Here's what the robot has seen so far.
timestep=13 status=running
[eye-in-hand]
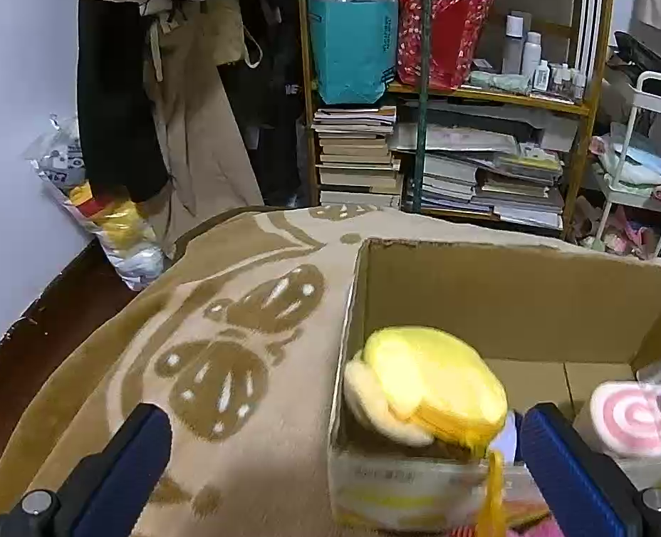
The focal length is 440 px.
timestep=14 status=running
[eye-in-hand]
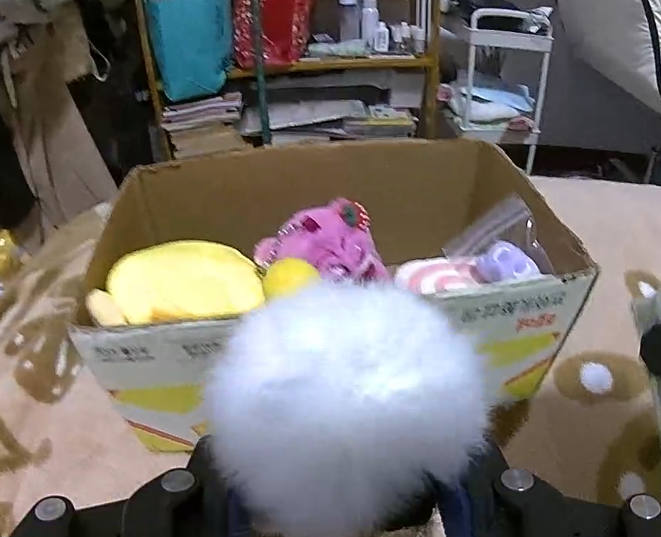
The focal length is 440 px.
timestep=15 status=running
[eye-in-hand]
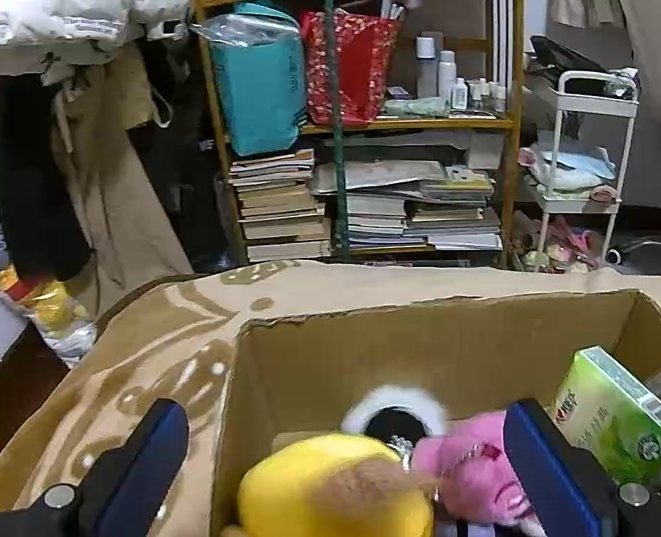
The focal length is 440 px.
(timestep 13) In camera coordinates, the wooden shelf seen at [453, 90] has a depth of 91.7 cm.
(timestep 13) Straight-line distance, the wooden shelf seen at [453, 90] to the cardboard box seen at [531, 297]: 78.0 cm.
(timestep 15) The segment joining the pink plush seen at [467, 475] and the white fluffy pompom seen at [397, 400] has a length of 10.0 cm.
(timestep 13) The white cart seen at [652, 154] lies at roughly 81.6 cm from the camera.
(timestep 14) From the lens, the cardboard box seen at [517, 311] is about 19.0 cm away.
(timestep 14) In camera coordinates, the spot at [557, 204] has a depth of 44.5 cm.
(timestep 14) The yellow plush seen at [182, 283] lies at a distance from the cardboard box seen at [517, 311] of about 15.5 cm.
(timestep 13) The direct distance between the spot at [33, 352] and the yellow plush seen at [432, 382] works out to 112.4 cm.
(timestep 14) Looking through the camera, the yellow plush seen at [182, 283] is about 19.6 cm away.
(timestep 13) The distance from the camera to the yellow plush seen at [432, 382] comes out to 19.2 cm.
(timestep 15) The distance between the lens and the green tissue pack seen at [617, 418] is 16.4 cm.
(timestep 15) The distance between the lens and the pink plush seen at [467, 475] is 15.3 cm.
